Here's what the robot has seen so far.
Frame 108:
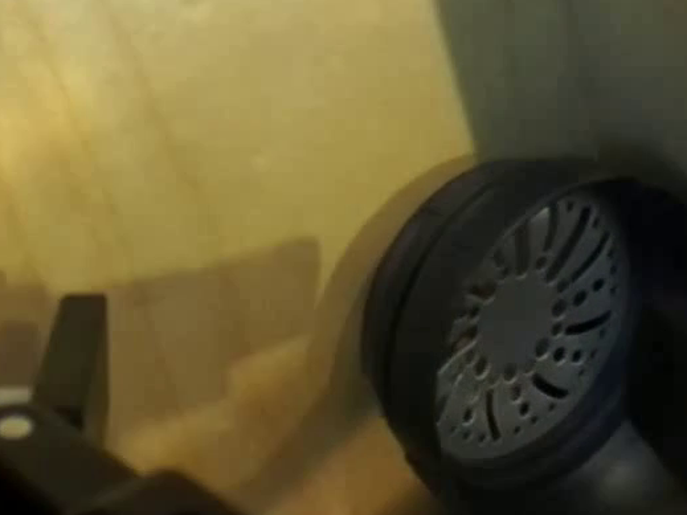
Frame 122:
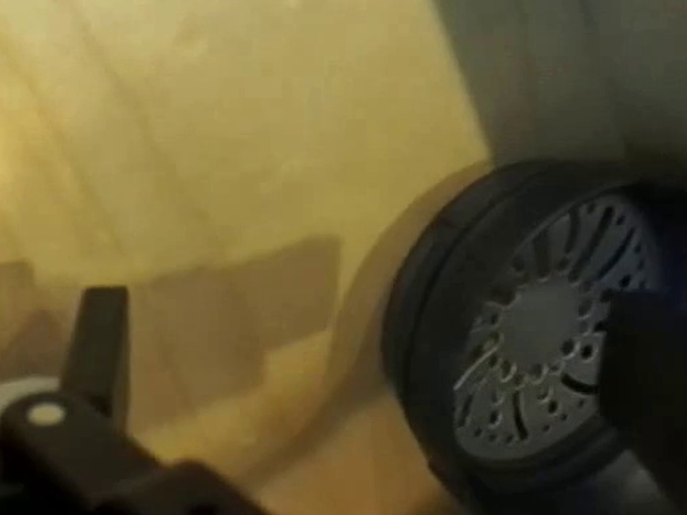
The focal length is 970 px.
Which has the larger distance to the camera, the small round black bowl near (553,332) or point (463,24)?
The small round black bowl near (553,332).
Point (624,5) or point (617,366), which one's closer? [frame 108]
Point (624,5).
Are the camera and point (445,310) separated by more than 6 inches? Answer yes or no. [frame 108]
Yes.
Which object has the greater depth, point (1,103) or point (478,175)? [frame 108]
Point (478,175).
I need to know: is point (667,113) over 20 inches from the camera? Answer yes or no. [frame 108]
No.
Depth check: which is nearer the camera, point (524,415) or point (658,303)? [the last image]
Point (658,303).
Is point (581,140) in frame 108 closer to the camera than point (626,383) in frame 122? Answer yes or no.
No.
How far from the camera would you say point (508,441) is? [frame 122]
9.4 inches.
